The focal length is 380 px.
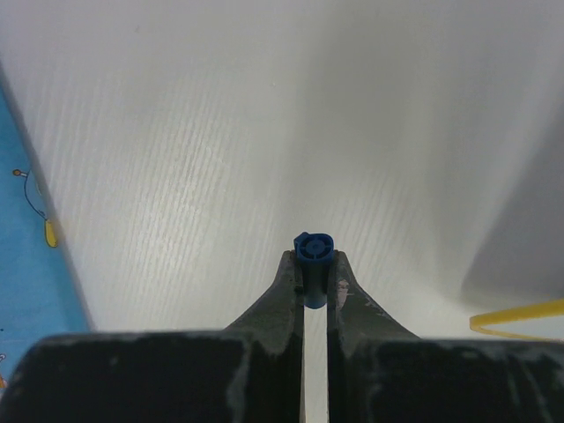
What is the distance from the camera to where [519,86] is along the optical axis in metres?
0.217

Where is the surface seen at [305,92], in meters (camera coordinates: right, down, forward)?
(0.014, -0.066, 0.213)

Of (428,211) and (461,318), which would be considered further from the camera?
(461,318)

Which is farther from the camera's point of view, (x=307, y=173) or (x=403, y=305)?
(x=403, y=305)

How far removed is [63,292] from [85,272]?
1.5 centimetres

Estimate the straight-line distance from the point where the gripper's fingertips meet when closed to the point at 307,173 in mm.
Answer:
87

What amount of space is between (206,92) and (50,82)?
0.254 feet

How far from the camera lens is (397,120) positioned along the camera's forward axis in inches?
8.62

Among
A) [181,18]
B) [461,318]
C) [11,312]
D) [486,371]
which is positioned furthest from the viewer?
[461,318]

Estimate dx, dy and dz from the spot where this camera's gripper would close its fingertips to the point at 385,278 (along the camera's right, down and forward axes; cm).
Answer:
(5.3, 2.5, 9.5)

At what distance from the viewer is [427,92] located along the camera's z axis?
0.708 ft

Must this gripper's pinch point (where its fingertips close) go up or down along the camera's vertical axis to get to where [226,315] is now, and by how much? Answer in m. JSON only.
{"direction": "down", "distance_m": 0.046}

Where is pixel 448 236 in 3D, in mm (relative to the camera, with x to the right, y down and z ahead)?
(109, 16, 238)

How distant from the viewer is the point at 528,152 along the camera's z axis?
22.7cm

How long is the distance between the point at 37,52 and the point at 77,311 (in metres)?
0.141

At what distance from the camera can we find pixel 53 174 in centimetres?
21.8

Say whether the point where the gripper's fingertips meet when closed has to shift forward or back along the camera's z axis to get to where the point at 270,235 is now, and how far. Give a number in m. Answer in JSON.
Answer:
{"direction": "forward", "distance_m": 0.084}

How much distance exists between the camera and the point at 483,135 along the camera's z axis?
8.79 inches

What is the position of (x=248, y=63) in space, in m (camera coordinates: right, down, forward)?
(-0.017, -0.080, 0.209)

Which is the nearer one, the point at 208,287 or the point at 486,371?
the point at 486,371

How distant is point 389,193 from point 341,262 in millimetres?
118

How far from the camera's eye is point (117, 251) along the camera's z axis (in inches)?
9.08

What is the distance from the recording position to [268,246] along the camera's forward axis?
234mm

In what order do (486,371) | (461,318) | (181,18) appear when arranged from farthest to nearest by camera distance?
1. (461,318)
2. (181,18)
3. (486,371)

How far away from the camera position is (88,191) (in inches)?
8.72

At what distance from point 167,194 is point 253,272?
6.8 cm

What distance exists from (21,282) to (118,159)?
0.084 meters
